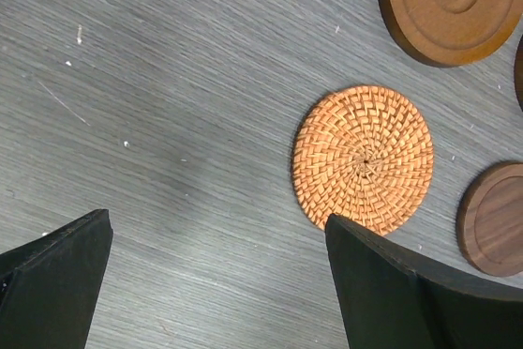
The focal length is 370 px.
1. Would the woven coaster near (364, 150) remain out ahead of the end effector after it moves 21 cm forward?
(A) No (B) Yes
(A) No
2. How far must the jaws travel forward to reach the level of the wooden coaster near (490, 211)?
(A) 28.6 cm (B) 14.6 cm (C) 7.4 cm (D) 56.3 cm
(C) 7.4 cm
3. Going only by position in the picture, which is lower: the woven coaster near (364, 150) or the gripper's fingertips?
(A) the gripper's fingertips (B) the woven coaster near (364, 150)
(A) the gripper's fingertips
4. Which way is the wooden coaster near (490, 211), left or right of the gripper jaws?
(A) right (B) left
(A) right
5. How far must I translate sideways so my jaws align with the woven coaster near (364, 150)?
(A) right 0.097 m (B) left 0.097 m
(A) right 0.097 m
